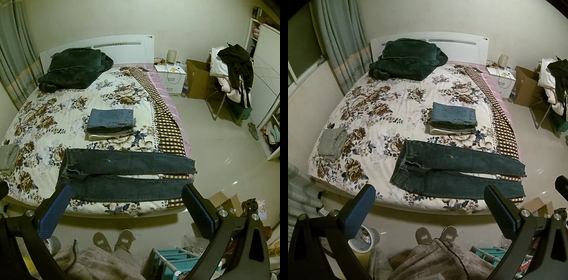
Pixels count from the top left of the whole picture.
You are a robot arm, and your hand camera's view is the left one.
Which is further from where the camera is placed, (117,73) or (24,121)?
(117,73)

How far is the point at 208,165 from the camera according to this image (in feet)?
4.55

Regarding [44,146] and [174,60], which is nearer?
[44,146]

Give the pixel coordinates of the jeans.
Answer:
(127,172)

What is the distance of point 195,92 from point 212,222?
2.28 metres

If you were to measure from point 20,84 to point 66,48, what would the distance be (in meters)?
0.83

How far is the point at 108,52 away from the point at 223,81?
163.3 centimetres

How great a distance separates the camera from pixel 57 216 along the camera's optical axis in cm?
7.0

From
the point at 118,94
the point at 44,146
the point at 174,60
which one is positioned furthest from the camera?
the point at 174,60

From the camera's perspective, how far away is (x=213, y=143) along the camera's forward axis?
1.58 metres

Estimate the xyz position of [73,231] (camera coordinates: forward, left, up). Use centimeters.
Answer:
(88.3, 58.8, -84.4)

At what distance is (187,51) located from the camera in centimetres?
172.3

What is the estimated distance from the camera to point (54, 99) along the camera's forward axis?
44.94 inches

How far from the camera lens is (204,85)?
1.85 metres

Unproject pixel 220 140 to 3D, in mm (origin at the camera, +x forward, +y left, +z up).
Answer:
(1619, -1135, 6)

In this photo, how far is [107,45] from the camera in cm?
147.8

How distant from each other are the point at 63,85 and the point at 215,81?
216.9cm

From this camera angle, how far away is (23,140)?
806 millimetres
